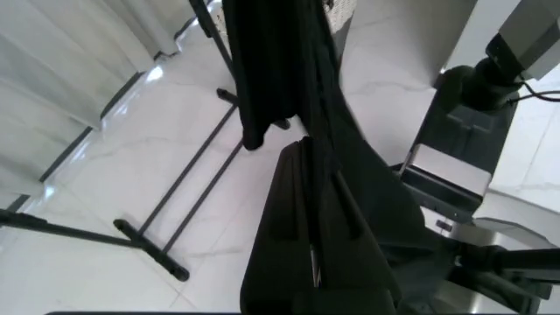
**depth check: the spot at pixel [38, 298] vs the spot at pixel [171, 84], which is farther
Answer in a sentence.**
It would be the spot at pixel [171, 84].

**Distance of the spot at pixel [132, 151] from the lens? Measure in millimeters. Tell me briefly.**
1340 mm or so.

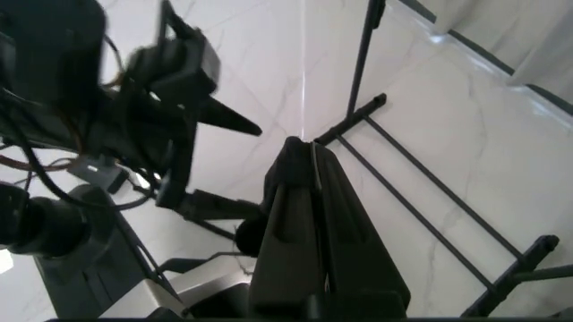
**Distance of the spot at pixel [285, 68] from the lens? Measure in millimeters. Tell me briefly.**
1317 mm or so.

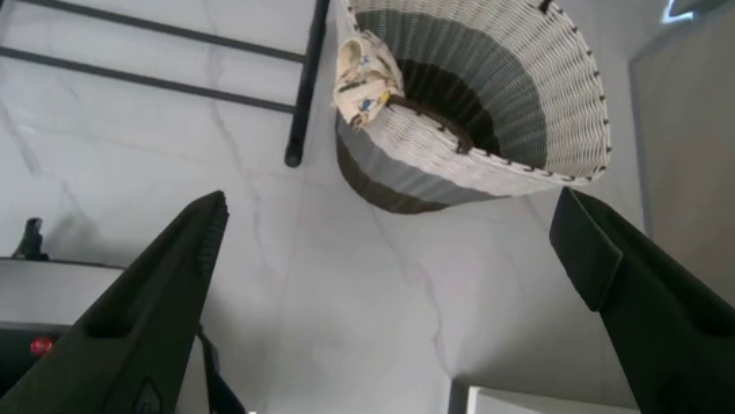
**Distance of the spot at pixel [335, 245] from the lens? Measure in millimeters. Tell me briefly.**
1036 mm or so.

